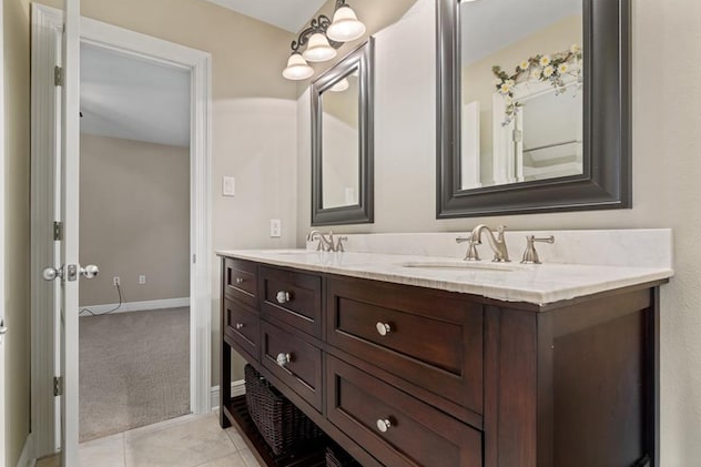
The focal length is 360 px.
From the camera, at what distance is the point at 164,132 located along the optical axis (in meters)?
4.38

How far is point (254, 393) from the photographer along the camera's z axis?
1.65 metres

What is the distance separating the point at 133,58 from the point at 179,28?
31 centimetres

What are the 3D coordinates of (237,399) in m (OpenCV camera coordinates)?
(-0.63, 0.94, 2.00)

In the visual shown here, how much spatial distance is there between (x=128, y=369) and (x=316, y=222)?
1.90 m

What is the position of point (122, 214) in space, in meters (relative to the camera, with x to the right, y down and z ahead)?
(-2.96, -0.24, 4.60)

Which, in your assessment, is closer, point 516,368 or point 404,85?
point 516,368

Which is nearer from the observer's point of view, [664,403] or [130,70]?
[664,403]

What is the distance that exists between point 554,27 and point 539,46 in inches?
2.3

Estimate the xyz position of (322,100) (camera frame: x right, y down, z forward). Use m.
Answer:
(-0.18, -0.82, 2.20)

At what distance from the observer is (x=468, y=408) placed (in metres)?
0.64

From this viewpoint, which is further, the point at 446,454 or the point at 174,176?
the point at 174,176

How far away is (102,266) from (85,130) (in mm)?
1668

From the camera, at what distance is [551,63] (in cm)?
109

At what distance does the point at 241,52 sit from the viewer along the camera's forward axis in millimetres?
2250

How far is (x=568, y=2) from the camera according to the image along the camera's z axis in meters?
1.04

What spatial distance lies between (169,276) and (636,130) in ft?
17.3

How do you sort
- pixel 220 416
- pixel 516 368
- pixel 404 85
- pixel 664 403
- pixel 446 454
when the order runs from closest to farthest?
pixel 516 368
pixel 446 454
pixel 664 403
pixel 404 85
pixel 220 416

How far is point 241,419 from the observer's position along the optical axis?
68.7 inches

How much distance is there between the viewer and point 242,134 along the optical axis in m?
2.24

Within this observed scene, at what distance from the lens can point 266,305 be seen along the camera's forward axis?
140cm

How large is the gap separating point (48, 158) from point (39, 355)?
0.93 m

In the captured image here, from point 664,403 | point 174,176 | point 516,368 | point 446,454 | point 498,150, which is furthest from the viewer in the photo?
point 174,176
